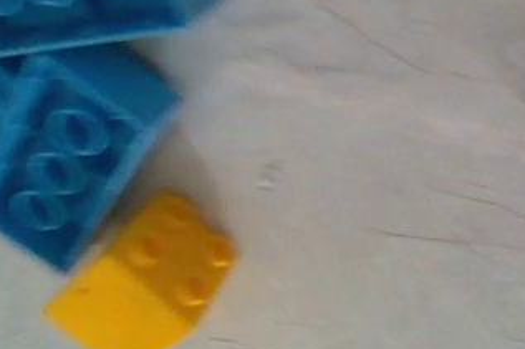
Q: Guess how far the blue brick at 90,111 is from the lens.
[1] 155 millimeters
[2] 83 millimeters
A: 1
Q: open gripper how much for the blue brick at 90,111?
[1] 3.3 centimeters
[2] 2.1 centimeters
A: 1
